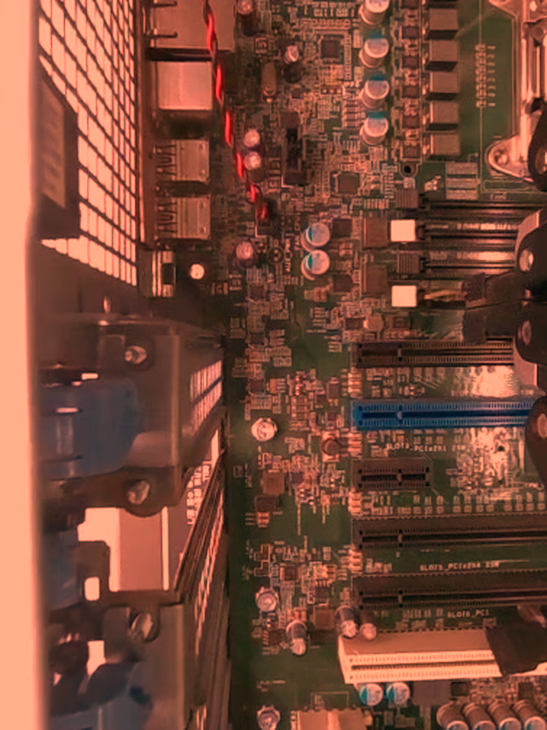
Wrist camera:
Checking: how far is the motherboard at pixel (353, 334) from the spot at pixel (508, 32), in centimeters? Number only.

11.9

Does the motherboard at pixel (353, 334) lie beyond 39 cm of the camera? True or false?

false

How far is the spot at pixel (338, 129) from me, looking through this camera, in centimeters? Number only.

19.4

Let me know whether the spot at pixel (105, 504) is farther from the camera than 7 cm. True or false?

true

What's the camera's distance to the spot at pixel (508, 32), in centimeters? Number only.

19.4

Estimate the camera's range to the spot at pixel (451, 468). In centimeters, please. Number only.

20.0

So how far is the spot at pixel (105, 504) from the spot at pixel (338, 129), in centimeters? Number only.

15.6

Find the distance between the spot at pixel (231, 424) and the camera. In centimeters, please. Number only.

19.8

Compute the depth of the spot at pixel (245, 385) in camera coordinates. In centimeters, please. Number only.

19.8

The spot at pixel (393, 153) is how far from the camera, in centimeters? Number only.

19.5

